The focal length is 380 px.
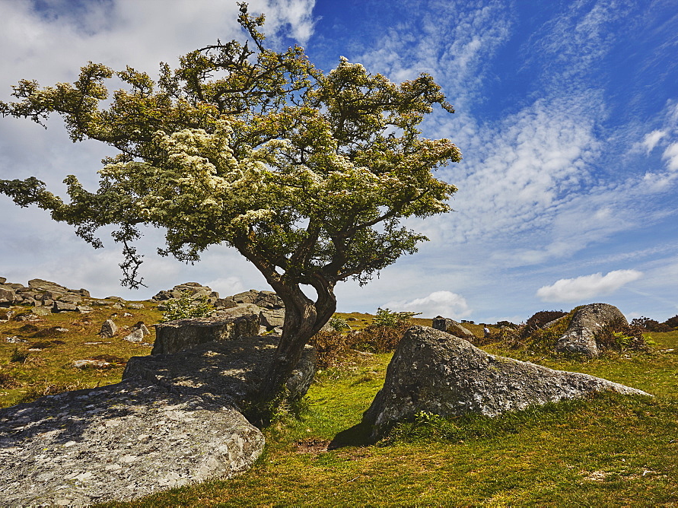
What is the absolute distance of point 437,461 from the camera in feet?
41.7

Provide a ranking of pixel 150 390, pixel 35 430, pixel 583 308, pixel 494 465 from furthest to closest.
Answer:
pixel 583 308
pixel 150 390
pixel 35 430
pixel 494 465

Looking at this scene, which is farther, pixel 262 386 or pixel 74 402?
pixel 262 386

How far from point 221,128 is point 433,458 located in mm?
17573

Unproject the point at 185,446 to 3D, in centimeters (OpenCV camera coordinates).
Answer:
(-562, 704, 1416)

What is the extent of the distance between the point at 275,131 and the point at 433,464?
17678mm

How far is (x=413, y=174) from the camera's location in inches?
742

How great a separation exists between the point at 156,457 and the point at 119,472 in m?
1.15

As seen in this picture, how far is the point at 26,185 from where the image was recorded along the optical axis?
2095 cm

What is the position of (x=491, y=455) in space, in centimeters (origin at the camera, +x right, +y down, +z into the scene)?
(513, 679, 1263)

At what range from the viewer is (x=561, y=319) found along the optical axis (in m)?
31.1

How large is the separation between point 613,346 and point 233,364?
25.9m

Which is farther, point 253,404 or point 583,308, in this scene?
point 583,308

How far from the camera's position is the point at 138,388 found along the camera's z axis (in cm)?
1927

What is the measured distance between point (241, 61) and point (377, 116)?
29.4ft

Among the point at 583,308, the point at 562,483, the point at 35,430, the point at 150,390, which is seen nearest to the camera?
the point at 562,483

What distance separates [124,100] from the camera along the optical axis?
22.6 m

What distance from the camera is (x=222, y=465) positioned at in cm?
1364

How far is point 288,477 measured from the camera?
1306cm

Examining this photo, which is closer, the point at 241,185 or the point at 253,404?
the point at 241,185

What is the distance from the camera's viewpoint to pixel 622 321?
28.7 metres

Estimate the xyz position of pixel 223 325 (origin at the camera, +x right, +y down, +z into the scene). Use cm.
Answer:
(-905, 563, 3020)

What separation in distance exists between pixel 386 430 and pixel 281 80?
818 inches
